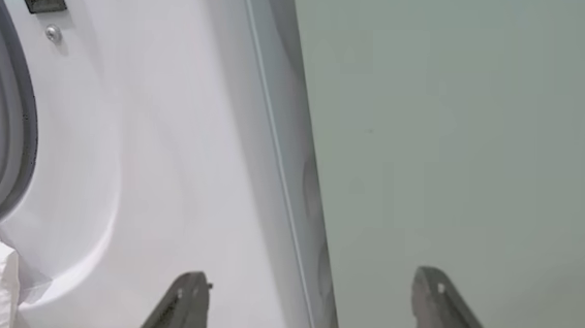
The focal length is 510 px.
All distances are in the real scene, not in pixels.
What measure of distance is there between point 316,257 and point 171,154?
0.131m

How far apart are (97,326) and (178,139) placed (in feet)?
0.743

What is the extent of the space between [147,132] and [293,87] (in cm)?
8.6

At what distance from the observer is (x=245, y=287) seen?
34.9 cm

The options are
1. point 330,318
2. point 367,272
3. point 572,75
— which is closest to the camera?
point 572,75

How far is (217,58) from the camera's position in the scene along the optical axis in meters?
0.255

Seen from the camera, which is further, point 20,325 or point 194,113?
point 20,325

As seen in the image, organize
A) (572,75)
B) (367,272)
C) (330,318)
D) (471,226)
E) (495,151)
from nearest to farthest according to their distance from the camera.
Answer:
(572,75) → (495,151) → (471,226) → (367,272) → (330,318)

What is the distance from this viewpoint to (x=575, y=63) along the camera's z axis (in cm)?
22.5

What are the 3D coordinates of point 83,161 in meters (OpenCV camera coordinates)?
(-0.139, -0.001, 0.337)

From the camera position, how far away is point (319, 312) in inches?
15.37

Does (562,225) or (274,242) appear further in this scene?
(274,242)

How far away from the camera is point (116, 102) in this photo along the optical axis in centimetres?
28.4

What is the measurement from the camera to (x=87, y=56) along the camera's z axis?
0.943ft

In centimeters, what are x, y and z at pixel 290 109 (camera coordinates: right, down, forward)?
(-0.1, -3.0, 28.9)

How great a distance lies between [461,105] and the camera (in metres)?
0.247

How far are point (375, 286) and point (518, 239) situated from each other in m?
0.095

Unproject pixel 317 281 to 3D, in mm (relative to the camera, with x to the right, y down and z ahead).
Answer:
(19, 89, 371)

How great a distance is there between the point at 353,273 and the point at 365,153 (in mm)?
95

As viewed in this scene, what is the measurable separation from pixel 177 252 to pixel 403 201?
0.158 m

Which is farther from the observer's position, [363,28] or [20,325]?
[20,325]

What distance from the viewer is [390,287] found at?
1.071 ft

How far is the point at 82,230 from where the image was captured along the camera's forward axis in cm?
37.6
